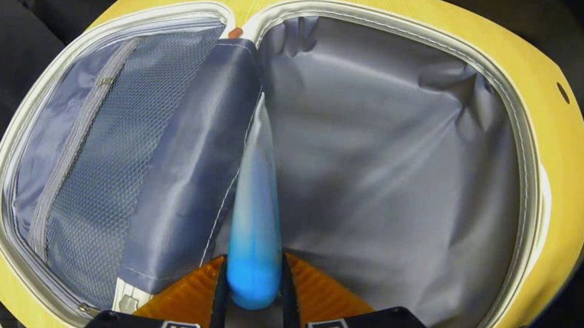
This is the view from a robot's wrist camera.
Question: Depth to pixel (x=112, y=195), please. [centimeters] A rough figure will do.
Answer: 12 centimeters.

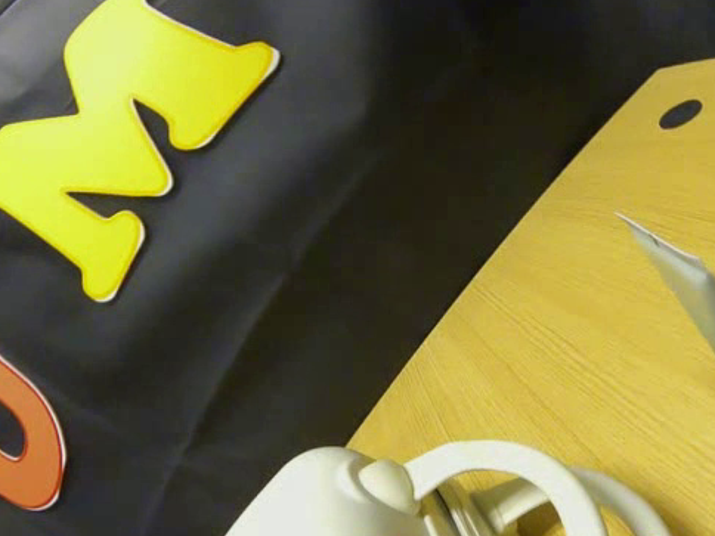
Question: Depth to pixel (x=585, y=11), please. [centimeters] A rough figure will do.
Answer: 46 centimeters.

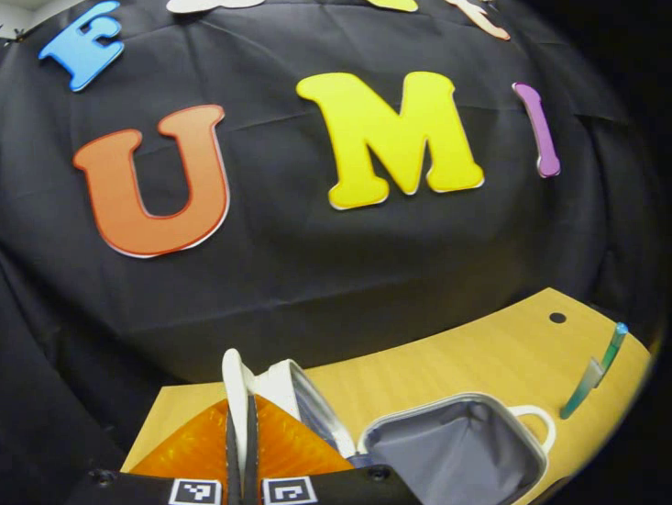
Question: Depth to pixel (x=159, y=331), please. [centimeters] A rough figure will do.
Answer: 45 centimeters.

